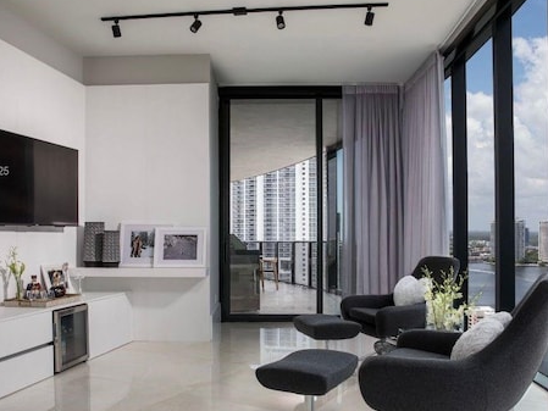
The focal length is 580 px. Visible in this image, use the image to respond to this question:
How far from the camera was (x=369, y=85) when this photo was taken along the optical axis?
7.02 metres

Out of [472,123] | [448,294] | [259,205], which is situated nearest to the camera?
[448,294]

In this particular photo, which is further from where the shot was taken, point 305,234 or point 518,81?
point 305,234

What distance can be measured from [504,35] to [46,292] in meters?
4.18

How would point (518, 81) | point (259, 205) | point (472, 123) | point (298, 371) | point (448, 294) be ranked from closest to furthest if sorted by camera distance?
point (298, 371) < point (448, 294) < point (518, 81) < point (472, 123) < point (259, 205)

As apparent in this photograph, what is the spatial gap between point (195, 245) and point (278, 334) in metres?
1.33

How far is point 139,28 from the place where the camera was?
507 cm

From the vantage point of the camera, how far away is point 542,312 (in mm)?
2334

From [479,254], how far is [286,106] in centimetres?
289

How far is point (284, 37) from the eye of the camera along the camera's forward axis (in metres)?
5.31

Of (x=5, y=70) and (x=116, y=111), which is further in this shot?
(x=116, y=111)

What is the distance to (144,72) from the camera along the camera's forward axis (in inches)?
230

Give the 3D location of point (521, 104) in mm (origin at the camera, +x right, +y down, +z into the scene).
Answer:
(2035, -834, 4862)

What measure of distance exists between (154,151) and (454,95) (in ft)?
9.92

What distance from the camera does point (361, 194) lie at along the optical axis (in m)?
6.91

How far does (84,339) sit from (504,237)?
347 cm

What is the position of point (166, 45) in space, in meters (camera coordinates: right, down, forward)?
(-1.04, -1.54, 5.55)

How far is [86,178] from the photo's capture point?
18.9 ft

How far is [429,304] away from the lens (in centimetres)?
409

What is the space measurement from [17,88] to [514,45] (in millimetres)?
4031

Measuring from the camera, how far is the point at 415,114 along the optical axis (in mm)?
6384

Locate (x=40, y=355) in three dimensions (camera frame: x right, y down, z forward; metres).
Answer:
(-1.69, 1.09, 4.13)

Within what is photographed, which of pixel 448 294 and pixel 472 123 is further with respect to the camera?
pixel 472 123
